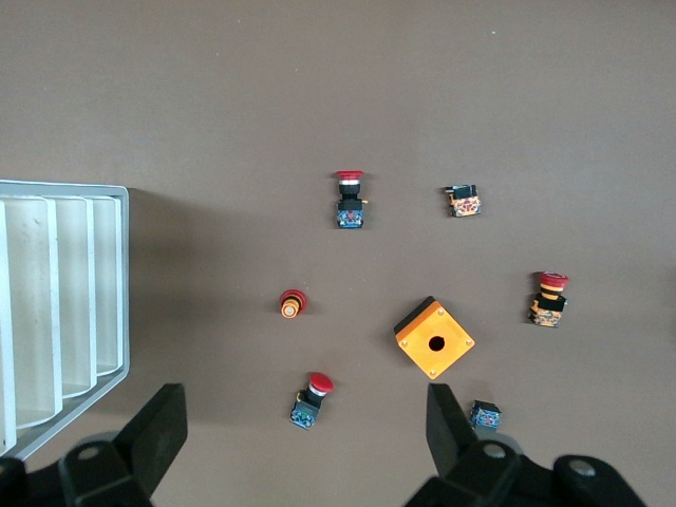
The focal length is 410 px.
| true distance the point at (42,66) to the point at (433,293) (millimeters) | 630 |
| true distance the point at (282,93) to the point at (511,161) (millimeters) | 332 |
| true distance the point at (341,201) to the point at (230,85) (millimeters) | 221 |
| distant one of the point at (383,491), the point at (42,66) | point at (383,491) |
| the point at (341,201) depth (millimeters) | 558 |
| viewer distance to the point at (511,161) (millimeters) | 570 |
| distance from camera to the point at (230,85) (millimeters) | 558 |
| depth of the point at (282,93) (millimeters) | 559 |
